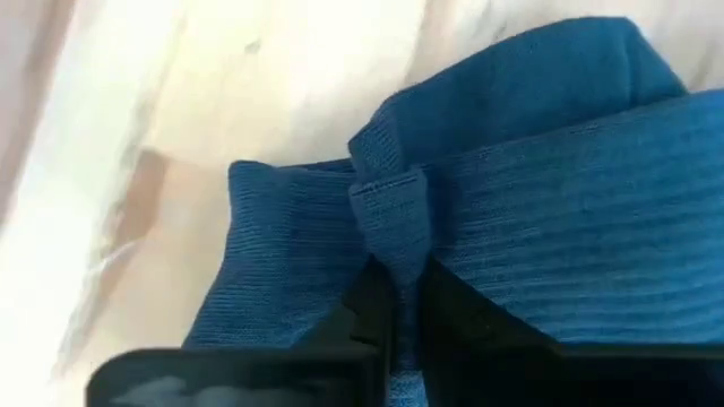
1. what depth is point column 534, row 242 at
0.09 metres
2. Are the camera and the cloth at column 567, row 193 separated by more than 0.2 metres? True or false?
false
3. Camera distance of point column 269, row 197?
0.10 metres
